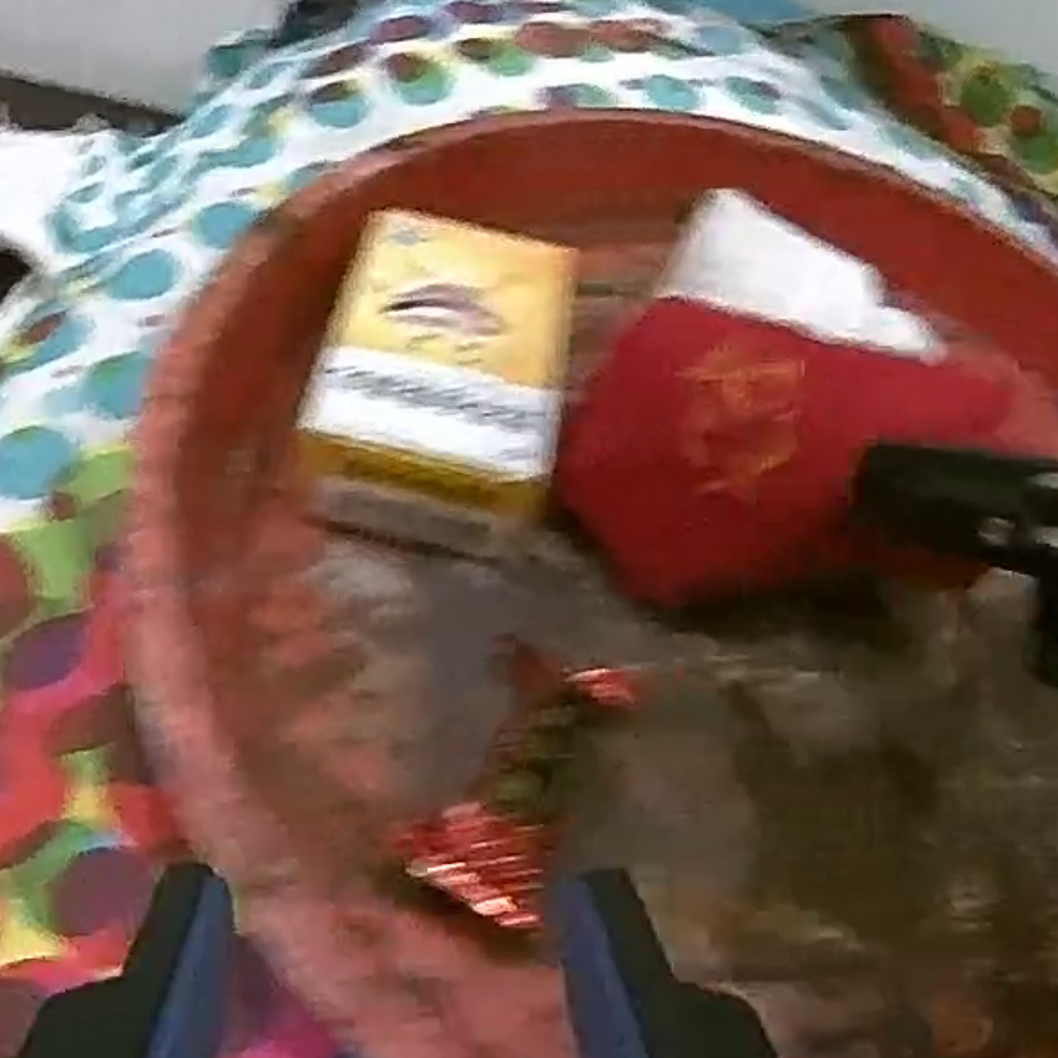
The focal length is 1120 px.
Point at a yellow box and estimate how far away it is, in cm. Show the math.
Position in the image: (428, 421)
Edge pixels: (320, 357), (561, 407)
Apparent span = sqrt((561 - 320)^2 + (407 - 357)^2) = 246 px
Physical span ≈ 5.5 cm
Depth = focal length * physical span / apparent span = 1120 * 5.5 / 246 = 25.0 cm
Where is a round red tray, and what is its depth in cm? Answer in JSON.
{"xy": [278, 649], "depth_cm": 23.4}
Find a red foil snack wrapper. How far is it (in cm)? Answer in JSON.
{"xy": [488, 846], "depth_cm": 19.5}
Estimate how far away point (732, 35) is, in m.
0.398
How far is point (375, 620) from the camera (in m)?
0.242
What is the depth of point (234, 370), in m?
0.249
